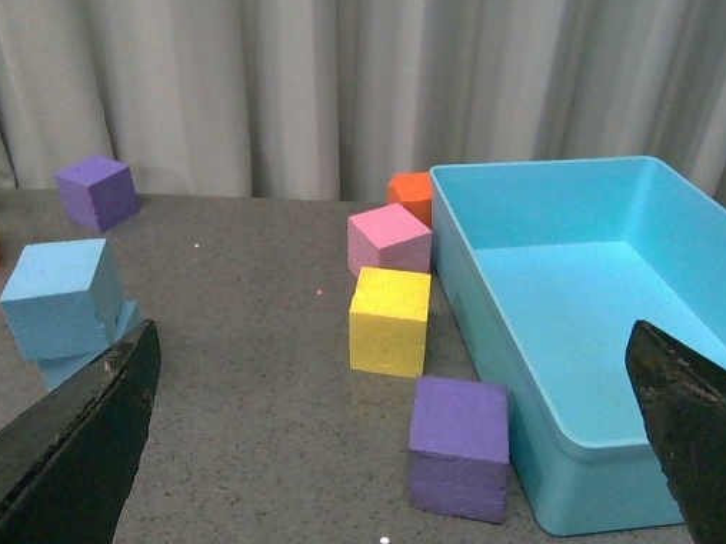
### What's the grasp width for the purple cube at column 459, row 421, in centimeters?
5.8

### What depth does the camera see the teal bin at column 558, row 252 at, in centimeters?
60.8

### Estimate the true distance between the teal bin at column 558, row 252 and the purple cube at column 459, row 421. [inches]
12.5

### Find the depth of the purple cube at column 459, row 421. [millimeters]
350

